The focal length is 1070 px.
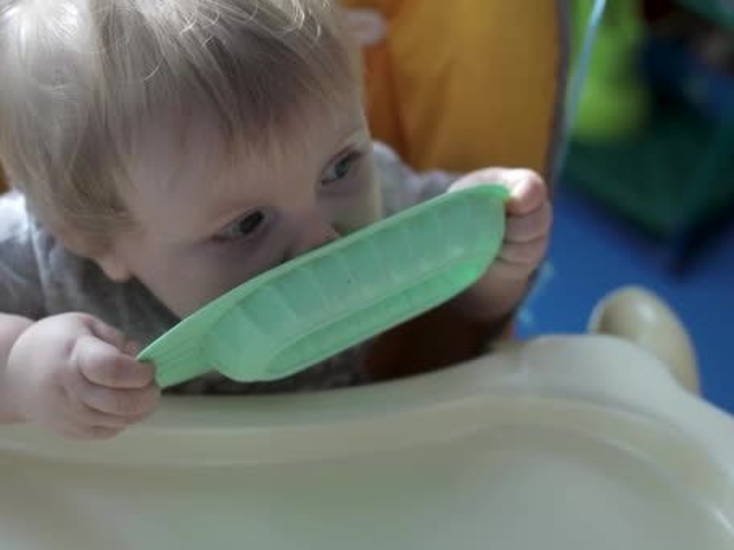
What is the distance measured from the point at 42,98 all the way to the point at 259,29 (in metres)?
0.10

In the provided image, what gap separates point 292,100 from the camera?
0.48 meters

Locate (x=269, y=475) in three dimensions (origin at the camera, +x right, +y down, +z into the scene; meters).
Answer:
(-0.05, 0.10, 0.55)

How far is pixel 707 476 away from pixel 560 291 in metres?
0.80

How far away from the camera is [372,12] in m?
0.67

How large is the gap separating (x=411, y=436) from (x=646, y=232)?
2.95 feet

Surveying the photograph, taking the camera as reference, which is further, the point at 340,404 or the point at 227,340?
the point at 340,404

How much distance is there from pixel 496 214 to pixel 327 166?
85 mm

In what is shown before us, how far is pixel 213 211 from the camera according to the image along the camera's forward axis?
0.50m

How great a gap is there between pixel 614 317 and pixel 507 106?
14 centimetres

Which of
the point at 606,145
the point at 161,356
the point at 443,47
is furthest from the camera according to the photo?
the point at 606,145

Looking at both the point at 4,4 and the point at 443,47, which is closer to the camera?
the point at 4,4

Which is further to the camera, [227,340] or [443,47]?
[443,47]

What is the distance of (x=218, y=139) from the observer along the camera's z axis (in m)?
0.47

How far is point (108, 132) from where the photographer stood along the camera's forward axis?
476mm

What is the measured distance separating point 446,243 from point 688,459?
172mm

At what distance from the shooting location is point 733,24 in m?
1.24

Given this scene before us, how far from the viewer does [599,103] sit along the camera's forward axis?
4.67 feet

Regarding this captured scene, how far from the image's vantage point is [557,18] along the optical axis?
60 centimetres

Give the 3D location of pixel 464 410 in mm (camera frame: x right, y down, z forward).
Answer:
(51, 72, 564)

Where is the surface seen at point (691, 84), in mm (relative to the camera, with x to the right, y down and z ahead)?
(431, -254, 1430)

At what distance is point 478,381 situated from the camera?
1.87 ft

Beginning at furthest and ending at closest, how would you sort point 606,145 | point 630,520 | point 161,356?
point 606,145 → point 630,520 → point 161,356
